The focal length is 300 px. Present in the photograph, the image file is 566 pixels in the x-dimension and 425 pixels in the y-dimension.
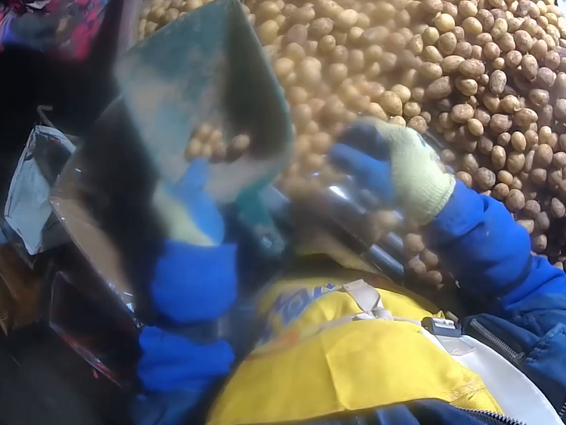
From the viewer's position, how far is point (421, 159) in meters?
0.270

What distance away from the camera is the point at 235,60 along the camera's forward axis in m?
0.339

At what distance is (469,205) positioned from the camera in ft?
0.842

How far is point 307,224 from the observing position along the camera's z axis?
440 mm

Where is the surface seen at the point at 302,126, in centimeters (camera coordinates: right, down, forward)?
(2.7, -12.3, 42.0)

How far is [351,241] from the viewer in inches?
17.33

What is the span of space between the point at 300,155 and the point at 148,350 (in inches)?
13.06

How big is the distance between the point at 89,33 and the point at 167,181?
52.3 centimetres

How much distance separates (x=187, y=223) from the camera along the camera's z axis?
33.6cm

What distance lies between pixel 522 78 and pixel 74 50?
0.910 meters

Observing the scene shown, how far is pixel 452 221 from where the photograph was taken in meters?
0.259

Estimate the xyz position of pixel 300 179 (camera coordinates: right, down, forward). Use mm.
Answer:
(25, -47, 432)

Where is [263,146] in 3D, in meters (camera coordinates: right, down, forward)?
(-0.026, -0.085, 0.386)

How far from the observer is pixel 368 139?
29.5 centimetres

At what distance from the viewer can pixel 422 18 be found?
376 millimetres
